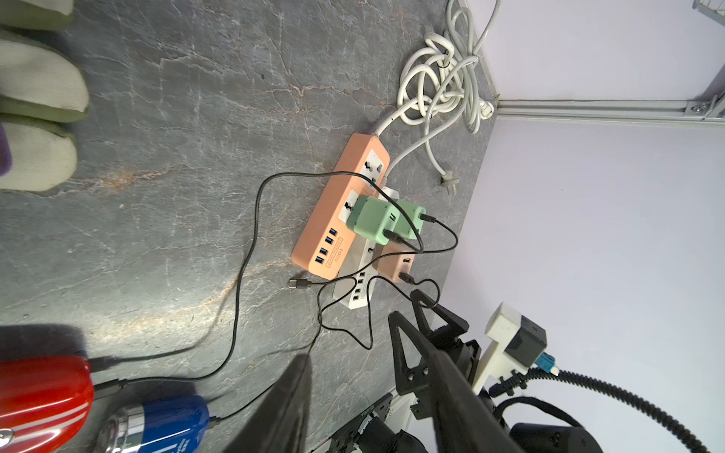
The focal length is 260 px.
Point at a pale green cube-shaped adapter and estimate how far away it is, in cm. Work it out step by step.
Pixel: (374, 218)
Edge pixels: (353, 208), (394, 228)
Span in pixels = √((394 − 353)² + (228 − 208)²) = 46 px
True span ≈ 5.0 cm
Distance from the camera = focal length × true span / span in pixels = 260 × 5.0 / 46 = 28.3 cm
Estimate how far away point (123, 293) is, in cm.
17.8
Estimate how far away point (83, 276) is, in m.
0.160
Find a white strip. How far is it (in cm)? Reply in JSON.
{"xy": [64, 414], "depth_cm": 14.6}
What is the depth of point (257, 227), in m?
0.224
